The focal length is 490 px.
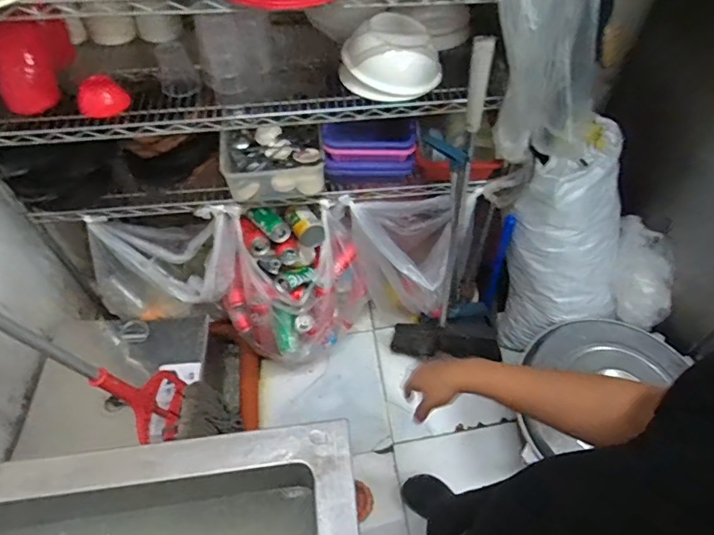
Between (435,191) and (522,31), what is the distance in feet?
1.515

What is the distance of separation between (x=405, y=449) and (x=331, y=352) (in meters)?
0.376

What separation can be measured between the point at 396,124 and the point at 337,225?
12.30 inches

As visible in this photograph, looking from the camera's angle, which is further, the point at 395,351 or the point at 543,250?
the point at 395,351

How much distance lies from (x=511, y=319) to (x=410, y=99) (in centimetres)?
79.9

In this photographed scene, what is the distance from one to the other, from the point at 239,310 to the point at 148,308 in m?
0.284

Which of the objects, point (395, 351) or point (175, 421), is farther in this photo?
point (395, 351)

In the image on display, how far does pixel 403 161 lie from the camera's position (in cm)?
117.2

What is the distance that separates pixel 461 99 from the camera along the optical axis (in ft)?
3.422

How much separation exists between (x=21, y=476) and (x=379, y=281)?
967 mm

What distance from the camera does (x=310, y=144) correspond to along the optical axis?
4.115ft

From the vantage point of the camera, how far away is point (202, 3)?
85.9 centimetres

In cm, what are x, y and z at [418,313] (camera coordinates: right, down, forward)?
(19.1, 14.3, 151.5)

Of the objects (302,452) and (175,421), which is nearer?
(302,452)

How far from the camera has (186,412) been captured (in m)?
1.140

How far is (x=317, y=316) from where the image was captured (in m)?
1.315

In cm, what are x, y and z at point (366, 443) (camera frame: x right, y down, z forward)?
(3.0, 50.4, 141.4)

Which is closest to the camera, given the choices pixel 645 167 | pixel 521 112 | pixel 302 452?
pixel 302 452

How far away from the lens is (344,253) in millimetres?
1352

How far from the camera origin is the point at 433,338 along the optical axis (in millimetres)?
1535

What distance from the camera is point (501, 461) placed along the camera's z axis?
1369mm

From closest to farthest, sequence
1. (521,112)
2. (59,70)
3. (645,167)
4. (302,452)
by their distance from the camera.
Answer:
1. (302,452)
2. (521,112)
3. (59,70)
4. (645,167)

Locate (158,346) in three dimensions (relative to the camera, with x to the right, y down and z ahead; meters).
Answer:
(-0.497, 0.198, 1.270)
